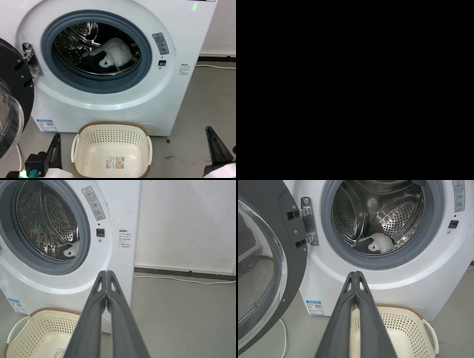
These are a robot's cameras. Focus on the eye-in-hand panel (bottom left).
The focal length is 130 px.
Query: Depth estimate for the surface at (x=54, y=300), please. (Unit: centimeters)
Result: 52.3 cm
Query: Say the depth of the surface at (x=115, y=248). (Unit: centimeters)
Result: 36.7 cm
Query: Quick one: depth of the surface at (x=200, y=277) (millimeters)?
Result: 915 mm
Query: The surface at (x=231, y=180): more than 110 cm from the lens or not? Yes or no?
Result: no
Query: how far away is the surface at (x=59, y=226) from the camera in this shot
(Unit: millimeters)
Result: 483 mm
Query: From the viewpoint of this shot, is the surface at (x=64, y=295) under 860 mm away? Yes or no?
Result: yes
